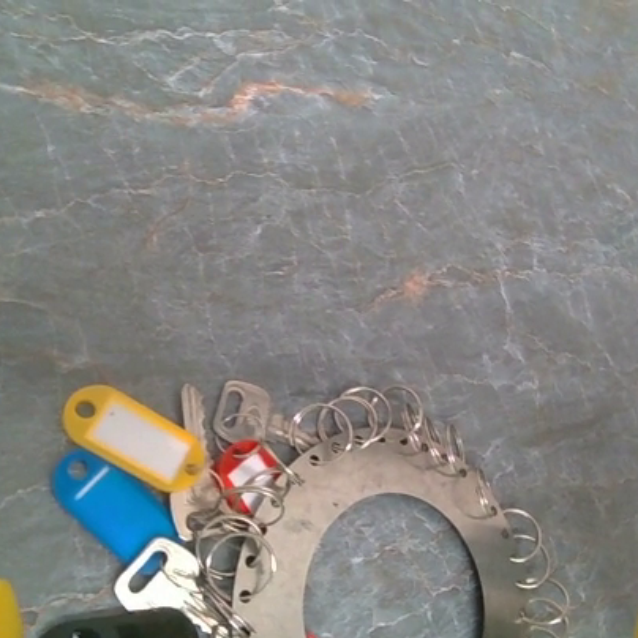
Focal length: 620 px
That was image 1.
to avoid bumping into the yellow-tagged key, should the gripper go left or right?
right

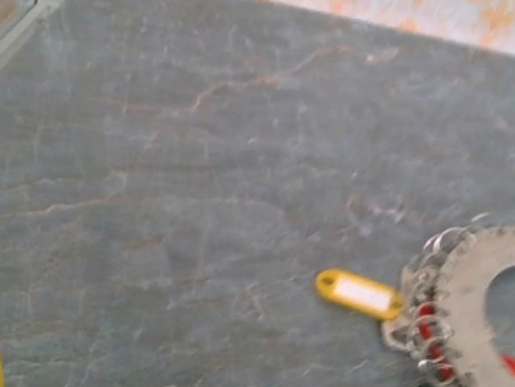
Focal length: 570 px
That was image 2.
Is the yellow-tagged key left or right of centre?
right

